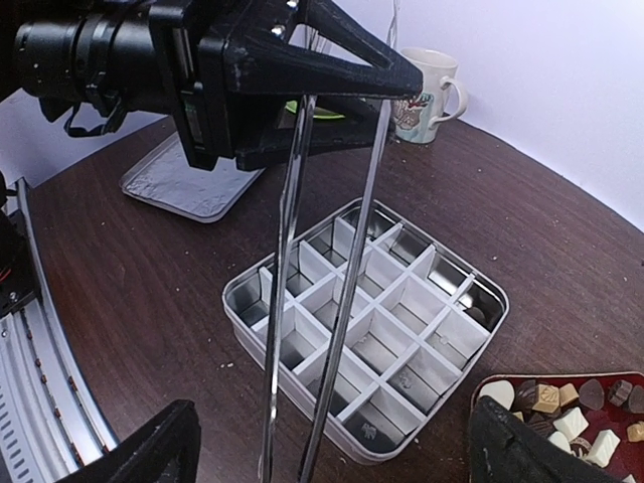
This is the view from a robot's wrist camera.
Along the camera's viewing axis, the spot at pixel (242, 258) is 35.6 cm out.
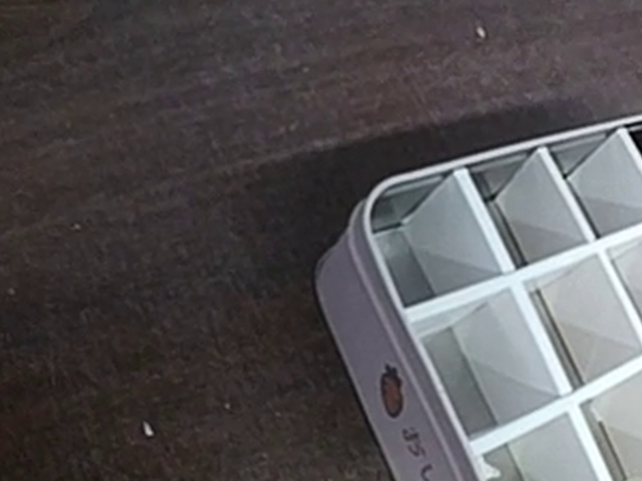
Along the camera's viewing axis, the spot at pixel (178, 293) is 25.6 cm out.
